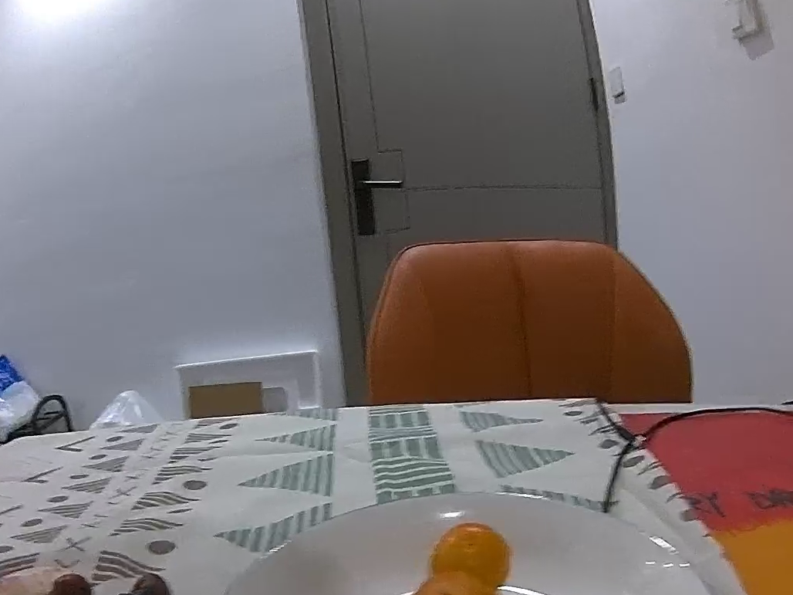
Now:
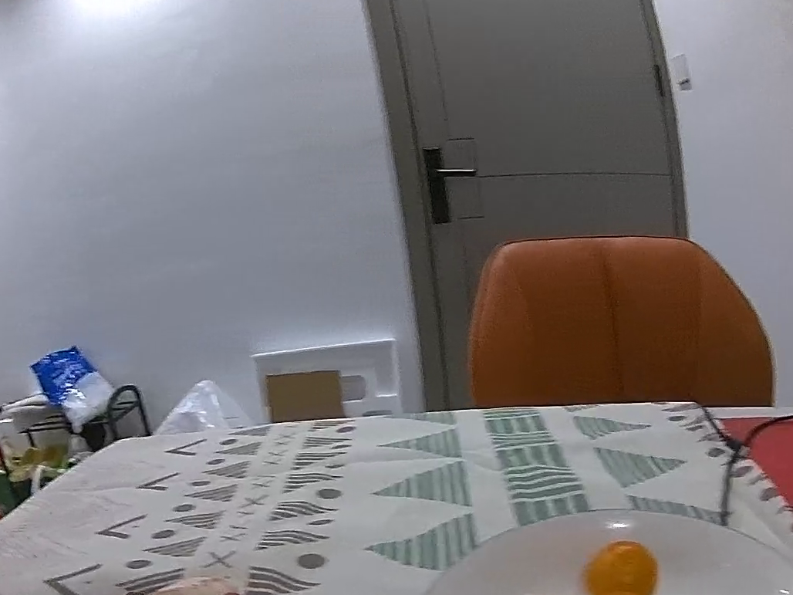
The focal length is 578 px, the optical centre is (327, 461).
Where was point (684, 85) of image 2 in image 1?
[619, 98]
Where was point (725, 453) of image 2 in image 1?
[618, 444]
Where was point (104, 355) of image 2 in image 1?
[32, 365]
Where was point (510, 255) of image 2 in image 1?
[414, 258]
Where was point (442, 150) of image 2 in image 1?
[370, 162]
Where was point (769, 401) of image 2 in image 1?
[686, 400]
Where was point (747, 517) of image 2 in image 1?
[631, 505]
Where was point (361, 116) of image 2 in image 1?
[291, 127]
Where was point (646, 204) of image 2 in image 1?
[576, 218]
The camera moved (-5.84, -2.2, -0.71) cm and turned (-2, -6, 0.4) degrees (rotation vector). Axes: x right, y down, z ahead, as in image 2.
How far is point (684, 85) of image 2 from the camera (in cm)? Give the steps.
In image 1: (619, 98)
Lens distortion: too large to triangulate
Depth ≈ 114.0 cm
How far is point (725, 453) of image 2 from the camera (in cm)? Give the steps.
In image 1: (618, 444)
Lens distortion: too large to triangulate
Depth ≈ 40.0 cm
